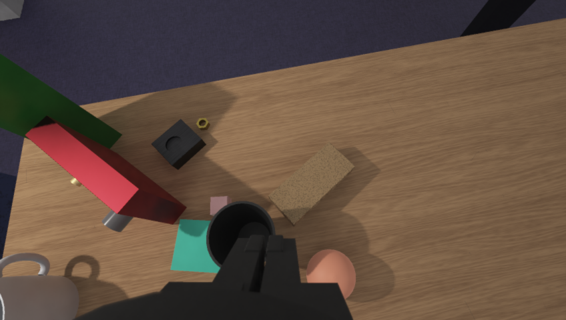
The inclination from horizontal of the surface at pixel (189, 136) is 0°.
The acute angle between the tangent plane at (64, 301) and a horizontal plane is 84°.
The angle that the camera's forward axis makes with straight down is 20°.
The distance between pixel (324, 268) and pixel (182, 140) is 0.297 m.
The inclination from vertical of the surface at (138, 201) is 0°.
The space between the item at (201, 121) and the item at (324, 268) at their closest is 0.278 m.
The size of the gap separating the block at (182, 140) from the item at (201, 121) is 0.011 m.
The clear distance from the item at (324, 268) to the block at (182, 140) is 0.255 m.
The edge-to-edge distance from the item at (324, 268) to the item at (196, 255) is 0.128 m.
